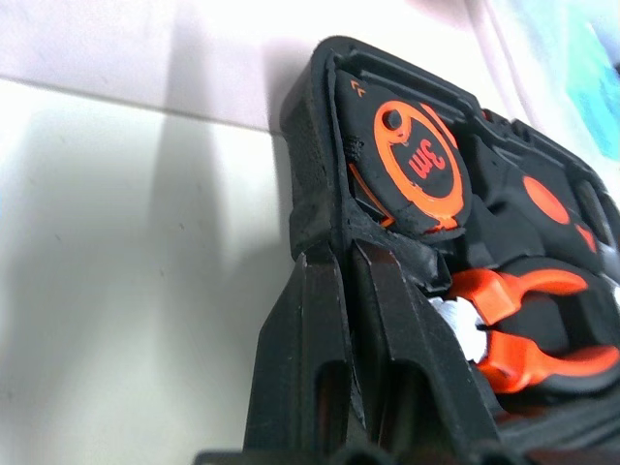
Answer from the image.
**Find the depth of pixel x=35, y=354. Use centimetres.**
7.9 cm.

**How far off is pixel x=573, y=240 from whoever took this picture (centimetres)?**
15.9 cm.

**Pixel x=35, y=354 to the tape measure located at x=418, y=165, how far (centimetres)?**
11.1 cm.

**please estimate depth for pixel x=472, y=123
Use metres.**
0.156 m.

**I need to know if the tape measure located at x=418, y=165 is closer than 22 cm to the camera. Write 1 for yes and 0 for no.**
1

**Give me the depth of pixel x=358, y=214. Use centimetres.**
10.4 cm.

